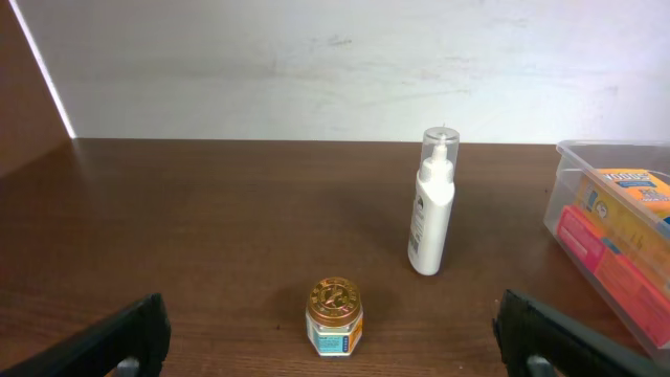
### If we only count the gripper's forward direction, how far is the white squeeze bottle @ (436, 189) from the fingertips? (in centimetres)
19.6

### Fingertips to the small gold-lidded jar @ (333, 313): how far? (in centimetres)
16.3

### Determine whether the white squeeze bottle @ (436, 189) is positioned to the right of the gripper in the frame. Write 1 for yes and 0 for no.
1

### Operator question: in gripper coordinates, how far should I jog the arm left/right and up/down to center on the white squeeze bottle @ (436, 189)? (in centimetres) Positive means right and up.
8.6, -5.8

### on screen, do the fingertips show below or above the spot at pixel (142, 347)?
above

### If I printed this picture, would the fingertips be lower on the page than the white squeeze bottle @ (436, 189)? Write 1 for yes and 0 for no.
1

